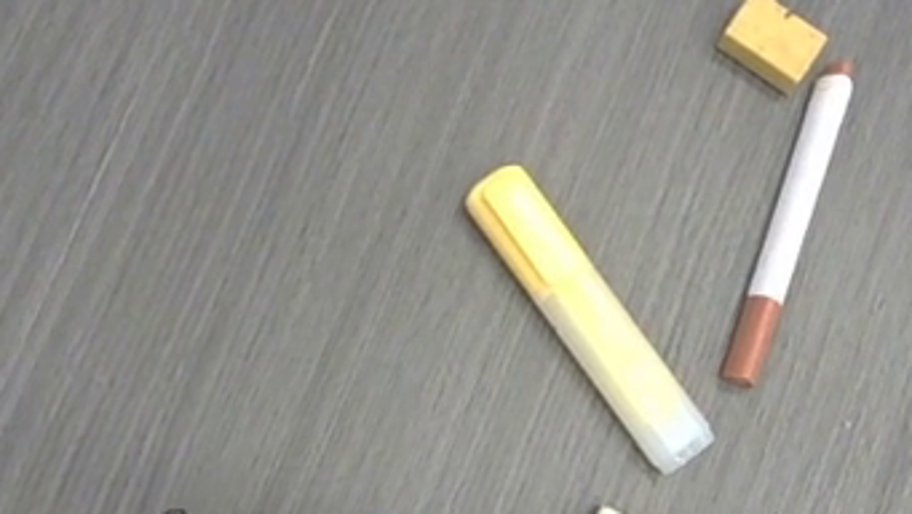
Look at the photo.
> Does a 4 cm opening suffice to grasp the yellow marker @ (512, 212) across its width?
Yes.
